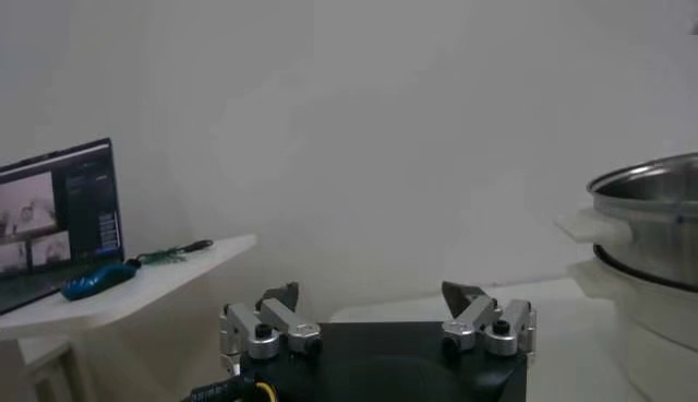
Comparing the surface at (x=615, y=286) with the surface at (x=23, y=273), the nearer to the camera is the surface at (x=615, y=286).
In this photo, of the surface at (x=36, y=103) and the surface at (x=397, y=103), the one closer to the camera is the surface at (x=397, y=103).
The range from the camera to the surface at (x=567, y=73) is 63.7 cm.
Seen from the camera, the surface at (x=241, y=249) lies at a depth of 64.9 cm.
